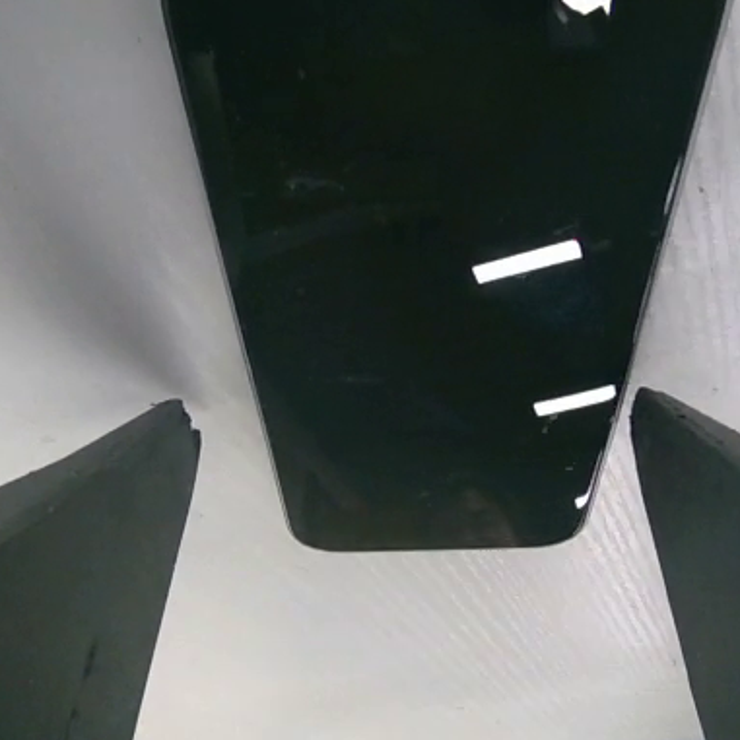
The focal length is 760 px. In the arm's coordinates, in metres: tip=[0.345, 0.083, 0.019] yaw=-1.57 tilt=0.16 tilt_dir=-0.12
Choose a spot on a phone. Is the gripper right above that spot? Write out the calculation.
Phone: pixel (445, 72)
Spot straight below the gripper: (412, 399)
Offset right in the picture ≈ 0.005 m
Offset up in the picture ≈ 0.069 m
Picture right, in the arm's axes = (cos(yaw), sin(yaw)) = (cos(-1.57), sin(-1.57)) = (0.001, -1.000)
Picture up, in the arm's axes = (-sin(yaw), cos(yaw)) = (1.000, 0.001)
Move = offset right * picture right + offset up * picture up = 0.005 * (0.001, -1.000) + 0.069 * (1.000, 0.001) = (0.069, -0.005) m
Target = tip + move = (0.345, 0.083) + (0.069, -0.005) = (0.414, 0.078) m
Length of the move = sqrt(0.069^2 + (-0.005)^2) = 0.069 m
Lined up (within 0.02 m)? 0.069 >= 0.02, so no
